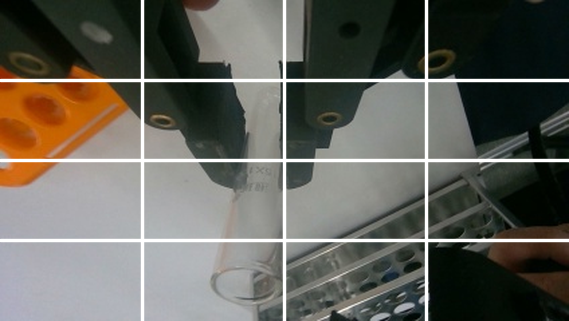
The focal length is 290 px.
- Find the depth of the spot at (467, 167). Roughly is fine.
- 27 centimeters
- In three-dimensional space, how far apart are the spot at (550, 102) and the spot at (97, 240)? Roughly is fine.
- 45 centimeters
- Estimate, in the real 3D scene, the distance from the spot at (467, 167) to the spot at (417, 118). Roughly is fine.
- 8 centimeters
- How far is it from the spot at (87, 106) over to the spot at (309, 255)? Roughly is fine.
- 24 centimeters
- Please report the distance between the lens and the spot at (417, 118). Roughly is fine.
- 23 centimeters
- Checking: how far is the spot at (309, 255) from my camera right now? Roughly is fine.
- 30 centimeters
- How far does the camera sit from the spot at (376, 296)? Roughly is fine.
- 24 centimeters
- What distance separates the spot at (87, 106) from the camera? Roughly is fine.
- 14 centimeters
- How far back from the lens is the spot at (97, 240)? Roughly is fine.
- 26 centimeters
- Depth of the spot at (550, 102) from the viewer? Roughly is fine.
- 28 centimeters
